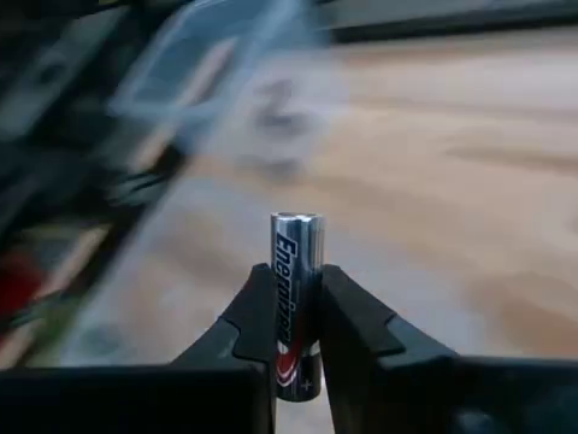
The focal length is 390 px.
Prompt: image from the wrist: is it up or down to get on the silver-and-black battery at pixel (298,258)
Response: Up.

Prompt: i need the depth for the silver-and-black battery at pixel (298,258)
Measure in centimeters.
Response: Estimated at 9.7 centimetres.

